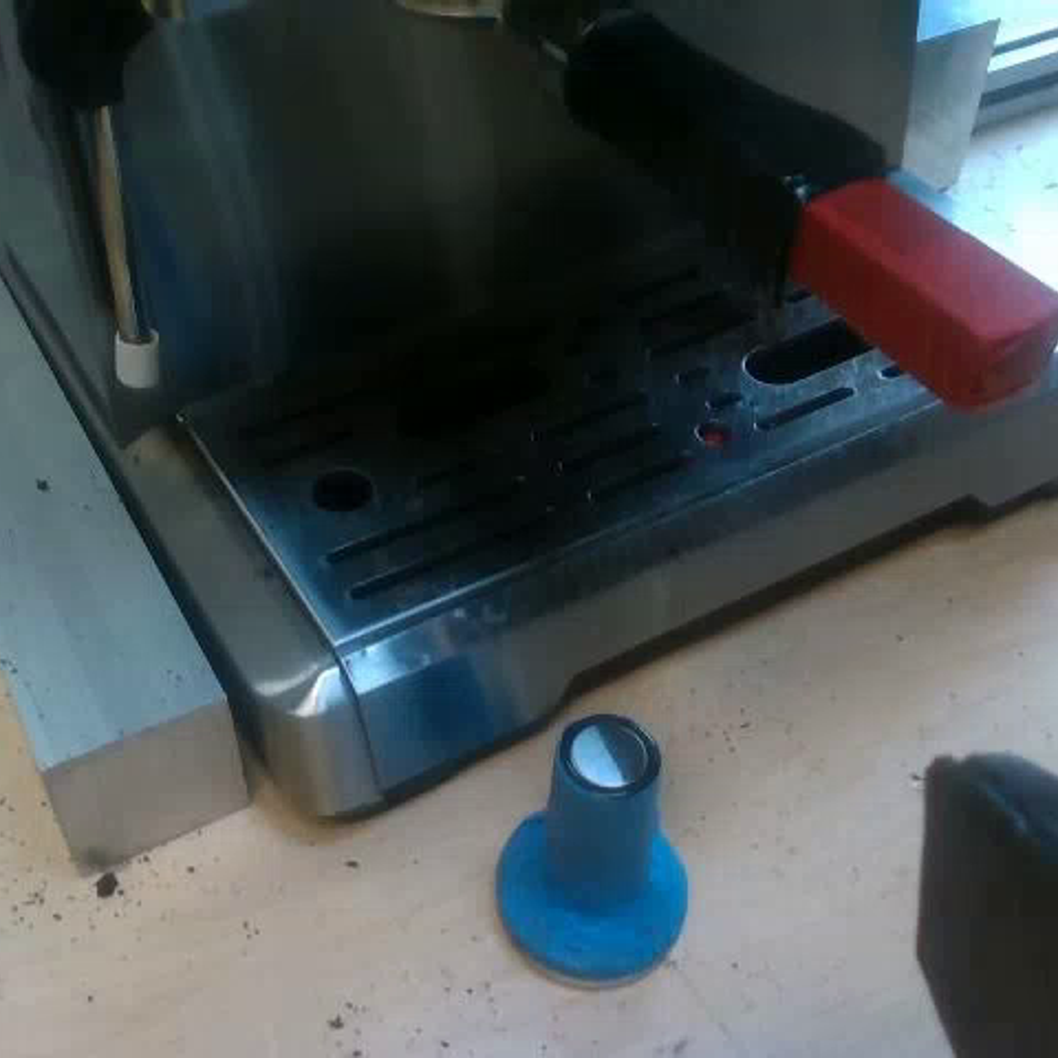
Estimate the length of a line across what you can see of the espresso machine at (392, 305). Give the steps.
Physical span ≈ 32.3 cm
Endpoints: (98, 448), (913, 53)
Span in pixels = √((913 - 98)² + (448 - 53)²) = 906 px
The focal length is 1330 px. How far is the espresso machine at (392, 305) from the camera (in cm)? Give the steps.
Distance from the camera = focal length · physical span / span in pixels = 1330 · 32.3 / 906 = 47.4 cm
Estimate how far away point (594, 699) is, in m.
0.409
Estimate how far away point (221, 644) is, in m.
0.370
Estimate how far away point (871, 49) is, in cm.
47.7
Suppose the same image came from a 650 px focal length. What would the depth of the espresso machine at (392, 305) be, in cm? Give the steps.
Distance from the camera = focal length · physical span / span in pixels = 650 · 32.3 / 906 = 23.2 cm
